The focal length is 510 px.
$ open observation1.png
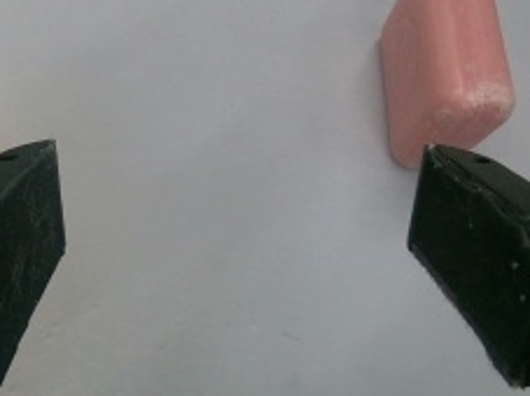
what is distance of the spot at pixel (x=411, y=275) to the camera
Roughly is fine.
Roughly 22 cm.

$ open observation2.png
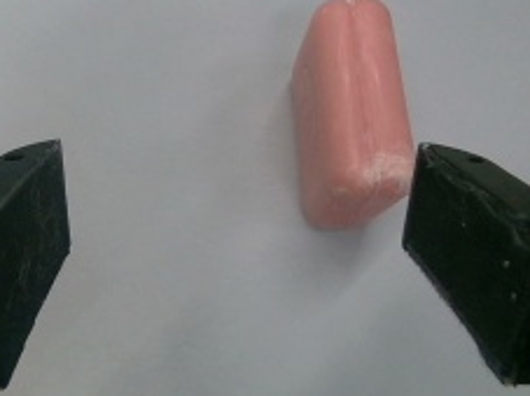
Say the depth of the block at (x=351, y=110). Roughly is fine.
The depth is 17 cm.

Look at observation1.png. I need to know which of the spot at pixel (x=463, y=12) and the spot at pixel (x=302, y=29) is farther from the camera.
The spot at pixel (x=302, y=29) lies farther out.

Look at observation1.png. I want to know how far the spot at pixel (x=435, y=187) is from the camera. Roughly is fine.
About 10 cm from the camera.

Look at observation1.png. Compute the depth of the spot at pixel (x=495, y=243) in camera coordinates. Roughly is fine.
Somewhere near 9 cm.

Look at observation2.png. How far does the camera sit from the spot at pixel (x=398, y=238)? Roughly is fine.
About 22 cm from the camera.

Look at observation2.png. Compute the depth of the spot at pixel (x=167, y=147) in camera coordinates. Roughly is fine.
22 cm.

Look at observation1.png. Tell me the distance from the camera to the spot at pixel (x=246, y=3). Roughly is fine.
Its depth is about 26 cm.

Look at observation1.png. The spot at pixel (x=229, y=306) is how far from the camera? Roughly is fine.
Roughly 20 cm.

